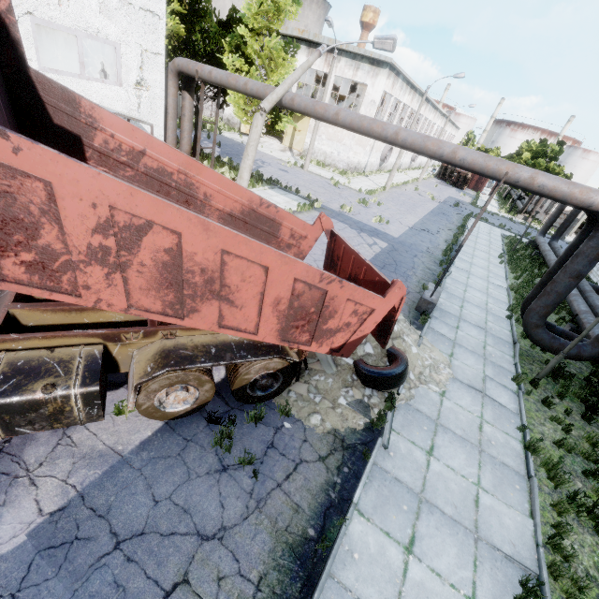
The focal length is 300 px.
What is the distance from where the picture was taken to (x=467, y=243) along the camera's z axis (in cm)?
2155

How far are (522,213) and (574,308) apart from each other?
106 feet

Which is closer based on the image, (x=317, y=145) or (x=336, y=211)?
(x=336, y=211)

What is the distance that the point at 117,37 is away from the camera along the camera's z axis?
10.6 meters

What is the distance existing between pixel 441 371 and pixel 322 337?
5.13 metres

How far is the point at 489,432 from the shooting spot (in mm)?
7219

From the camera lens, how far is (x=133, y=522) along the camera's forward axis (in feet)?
13.6

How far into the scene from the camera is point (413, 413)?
7.09 m

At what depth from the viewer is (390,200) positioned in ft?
88.3

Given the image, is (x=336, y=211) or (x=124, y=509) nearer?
(x=124, y=509)

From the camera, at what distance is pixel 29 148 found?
7.70 ft

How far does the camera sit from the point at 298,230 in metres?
7.34

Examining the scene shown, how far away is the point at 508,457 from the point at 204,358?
278 inches

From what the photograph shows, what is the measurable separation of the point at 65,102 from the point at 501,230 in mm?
34050

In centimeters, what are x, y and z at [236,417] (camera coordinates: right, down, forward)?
(-120, 225, 569)

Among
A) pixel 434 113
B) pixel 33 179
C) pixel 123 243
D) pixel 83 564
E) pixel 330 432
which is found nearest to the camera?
pixel 33 179

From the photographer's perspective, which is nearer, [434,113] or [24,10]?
[24,10]

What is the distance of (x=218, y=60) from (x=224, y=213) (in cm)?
1590

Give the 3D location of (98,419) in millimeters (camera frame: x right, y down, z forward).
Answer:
(-2909, 1743, 4340)

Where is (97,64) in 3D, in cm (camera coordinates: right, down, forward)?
(-1693, -1976, 2514)

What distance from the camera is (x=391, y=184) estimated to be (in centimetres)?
3241

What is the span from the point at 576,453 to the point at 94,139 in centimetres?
1226

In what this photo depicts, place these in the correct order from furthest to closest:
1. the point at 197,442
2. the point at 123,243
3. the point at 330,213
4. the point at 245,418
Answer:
the point at 330,213
the point at 245,418
the point at 197,442
the point at 123,243
